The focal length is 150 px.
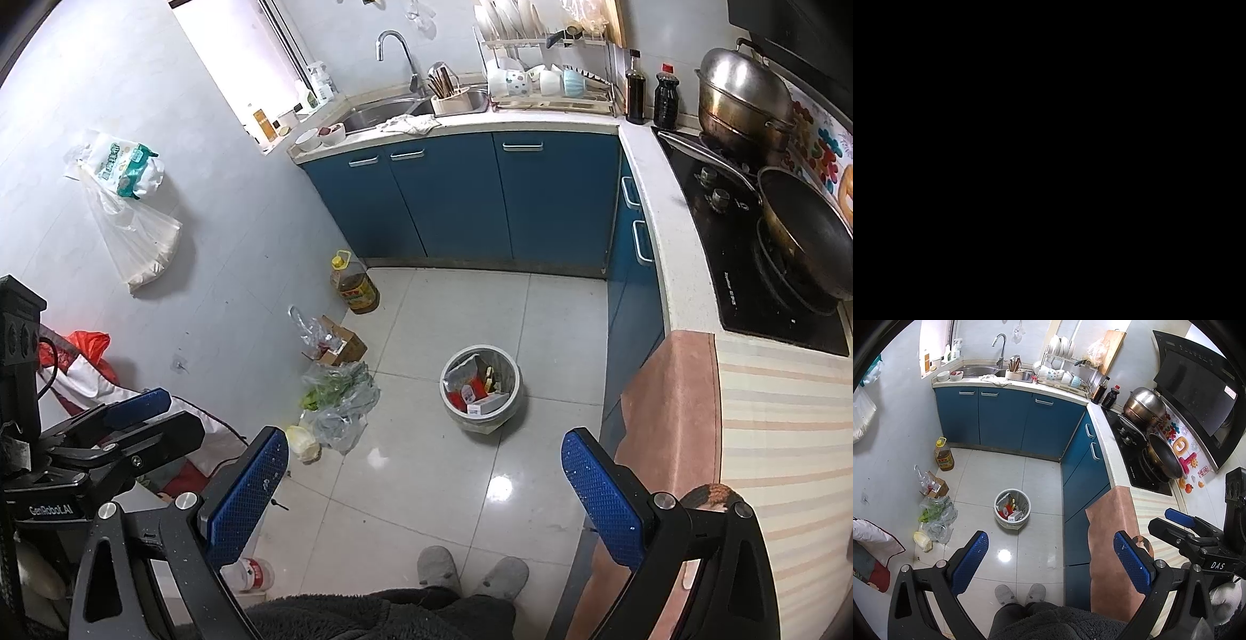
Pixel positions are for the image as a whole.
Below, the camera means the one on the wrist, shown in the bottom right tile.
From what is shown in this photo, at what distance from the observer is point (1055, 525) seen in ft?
4.097

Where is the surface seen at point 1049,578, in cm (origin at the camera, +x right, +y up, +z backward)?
(-1.0, -70.5, -100.2)

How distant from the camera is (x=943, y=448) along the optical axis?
3.331 ft

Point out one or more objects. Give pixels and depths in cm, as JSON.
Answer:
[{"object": "trash bin", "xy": [1012, 508], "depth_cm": 107.3}, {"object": "blue cabinets", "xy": [1005, 418], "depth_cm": 107.9}, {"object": "striped cloth", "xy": [1155, 514], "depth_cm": 57.3}]

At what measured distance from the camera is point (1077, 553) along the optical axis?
86.2 cm

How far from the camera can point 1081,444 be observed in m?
1.040

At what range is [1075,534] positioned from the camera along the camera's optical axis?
0.935 m

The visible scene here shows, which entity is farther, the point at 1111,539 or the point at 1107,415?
the point at 1107,415

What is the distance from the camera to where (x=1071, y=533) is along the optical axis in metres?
1.004

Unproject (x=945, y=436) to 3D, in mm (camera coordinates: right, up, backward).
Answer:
(-1035, 502, -1164)

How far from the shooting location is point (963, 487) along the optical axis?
1.177 metres

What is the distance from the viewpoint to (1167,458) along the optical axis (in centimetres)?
70.2

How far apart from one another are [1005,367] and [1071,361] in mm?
669

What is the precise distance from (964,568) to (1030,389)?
3.551 ft

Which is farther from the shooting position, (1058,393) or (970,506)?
(970,506)

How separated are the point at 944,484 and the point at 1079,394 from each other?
51.19 inches

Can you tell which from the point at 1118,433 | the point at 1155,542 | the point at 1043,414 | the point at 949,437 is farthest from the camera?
the point at 949,437

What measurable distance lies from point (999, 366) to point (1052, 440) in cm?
88.6
